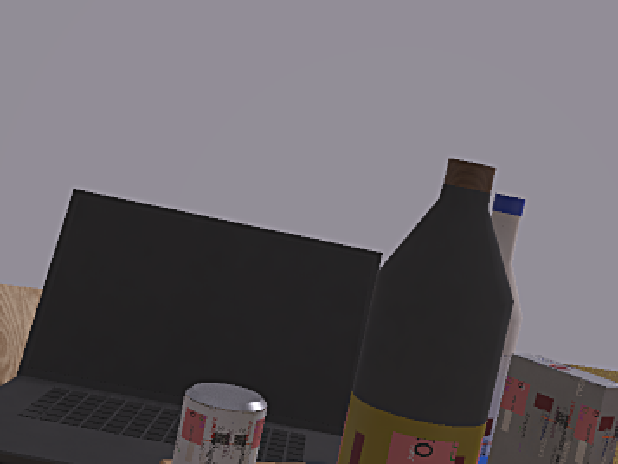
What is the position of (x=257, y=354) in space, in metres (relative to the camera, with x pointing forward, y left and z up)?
(1.043, 0.057, -0.134)

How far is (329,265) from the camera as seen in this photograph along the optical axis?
1.085 metres

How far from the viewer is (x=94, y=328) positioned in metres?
1.044

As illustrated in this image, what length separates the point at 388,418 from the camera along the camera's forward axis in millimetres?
557

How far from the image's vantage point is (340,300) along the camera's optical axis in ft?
3.512

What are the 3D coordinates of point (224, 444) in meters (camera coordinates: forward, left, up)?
(0.595, 0.053, -0.133)

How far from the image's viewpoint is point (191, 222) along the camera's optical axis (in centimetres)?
109.4

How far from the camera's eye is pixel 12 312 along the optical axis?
1386mm

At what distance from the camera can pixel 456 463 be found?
0.559 m

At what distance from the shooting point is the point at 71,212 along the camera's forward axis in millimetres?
1091

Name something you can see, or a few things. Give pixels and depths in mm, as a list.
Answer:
- bottle (412, 433): 551 mm
